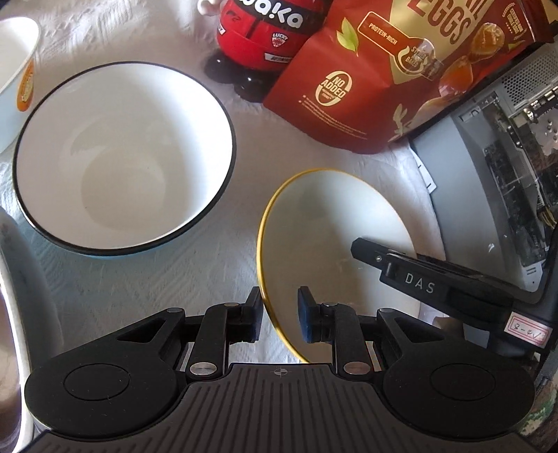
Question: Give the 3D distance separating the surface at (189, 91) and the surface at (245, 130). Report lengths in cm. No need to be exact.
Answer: It's about 10 centimetres.

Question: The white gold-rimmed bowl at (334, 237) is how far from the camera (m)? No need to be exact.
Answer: Looks like 0.20 metres.

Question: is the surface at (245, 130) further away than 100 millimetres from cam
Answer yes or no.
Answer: Yes.

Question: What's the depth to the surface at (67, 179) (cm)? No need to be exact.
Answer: About 15 centimetres.

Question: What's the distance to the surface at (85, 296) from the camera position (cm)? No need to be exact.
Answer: 14 centimetres, roughly.

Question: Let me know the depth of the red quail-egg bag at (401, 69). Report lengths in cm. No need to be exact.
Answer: 19 centimetres.

